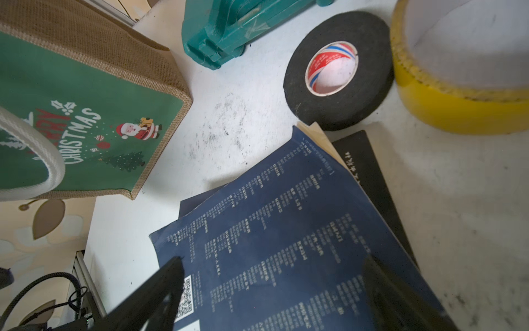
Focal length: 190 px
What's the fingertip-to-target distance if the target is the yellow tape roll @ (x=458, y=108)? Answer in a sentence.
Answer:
Measured at the fingertips, my distance to the yellow tape roll @ (x=458, y=108) is 12.0 cm.
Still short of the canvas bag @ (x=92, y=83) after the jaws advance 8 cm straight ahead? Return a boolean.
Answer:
true
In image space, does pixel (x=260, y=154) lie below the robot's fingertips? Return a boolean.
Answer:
False.
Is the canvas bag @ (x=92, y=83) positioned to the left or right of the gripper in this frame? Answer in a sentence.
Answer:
The side of the gripper that the canvas bag @ (x=92, y=83) is on is the left.
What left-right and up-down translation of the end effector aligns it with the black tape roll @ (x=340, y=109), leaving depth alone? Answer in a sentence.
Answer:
For the TCP to aim directly at the black tape roll @ (x=340, y=109), the required in-plane correction is 5.4 cm right and 5.8 cm up.
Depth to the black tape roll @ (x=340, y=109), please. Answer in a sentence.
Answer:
The distance between the lens and the black tape roll @ (x=340, y=109) is 14.3 cm.
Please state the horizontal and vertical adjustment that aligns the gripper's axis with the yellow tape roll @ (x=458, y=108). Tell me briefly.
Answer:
You'd move 9.3 cm right and 6.9 cm up.
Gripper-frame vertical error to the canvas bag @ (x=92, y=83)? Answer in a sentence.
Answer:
The up/down offset of the canvas bag @ (x=92, y=83) from the tool axis, in the gripper's own frame, is 6.7 cm up.
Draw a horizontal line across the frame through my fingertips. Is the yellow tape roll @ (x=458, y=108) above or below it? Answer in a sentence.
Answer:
The yellow tape roll @ (x=458, y=108) appears above the fingertips in the frame.
